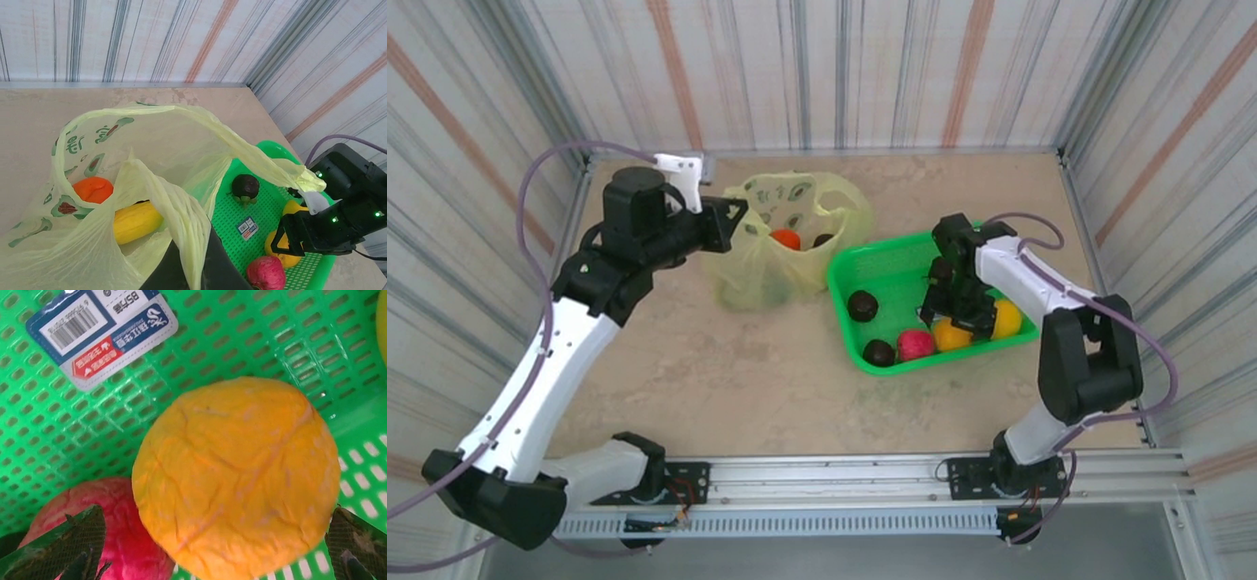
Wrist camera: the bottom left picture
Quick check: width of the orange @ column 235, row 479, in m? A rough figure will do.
0.07 metres.

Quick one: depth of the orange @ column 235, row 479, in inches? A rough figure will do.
3 inches.

